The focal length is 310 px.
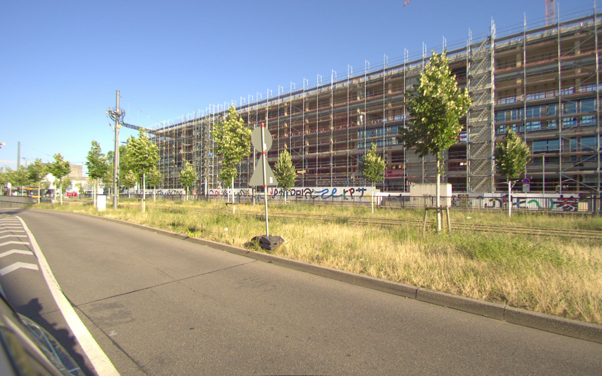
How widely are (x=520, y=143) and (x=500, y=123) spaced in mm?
20811

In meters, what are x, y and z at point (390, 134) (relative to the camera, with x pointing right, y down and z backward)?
(13.78, -7.45, -45.82)

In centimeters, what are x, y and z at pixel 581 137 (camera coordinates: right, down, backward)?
(3084, -517, -3380)

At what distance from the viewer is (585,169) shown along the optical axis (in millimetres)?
32282

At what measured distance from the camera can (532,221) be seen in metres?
17.5

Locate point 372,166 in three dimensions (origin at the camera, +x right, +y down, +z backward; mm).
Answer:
(6592, -1741, -26920)

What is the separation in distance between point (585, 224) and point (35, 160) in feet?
181

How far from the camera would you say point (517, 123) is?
37434 mm

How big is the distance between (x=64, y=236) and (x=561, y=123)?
45150 millimetres

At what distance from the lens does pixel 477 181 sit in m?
40.0

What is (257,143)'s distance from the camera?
23.7 ft

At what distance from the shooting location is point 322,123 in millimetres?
63255

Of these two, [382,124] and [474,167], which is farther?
[382,124]

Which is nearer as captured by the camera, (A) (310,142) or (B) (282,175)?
(B) (282,175)

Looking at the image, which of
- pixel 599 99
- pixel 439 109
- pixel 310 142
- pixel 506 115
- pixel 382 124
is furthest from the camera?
pixel 310 142

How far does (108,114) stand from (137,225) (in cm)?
1656

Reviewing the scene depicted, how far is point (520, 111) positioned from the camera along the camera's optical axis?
37.2 metres

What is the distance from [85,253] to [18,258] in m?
1.24

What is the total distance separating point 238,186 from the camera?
2752 inches

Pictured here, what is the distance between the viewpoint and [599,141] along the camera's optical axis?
32.3m

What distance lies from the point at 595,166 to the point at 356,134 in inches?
1215

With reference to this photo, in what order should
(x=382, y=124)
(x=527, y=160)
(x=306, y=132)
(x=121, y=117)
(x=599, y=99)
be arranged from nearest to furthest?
(x=527, y=160) → (x=121, y=117) → (x=599, y=99) → (x=382, y=124) → (x=306, y=132)
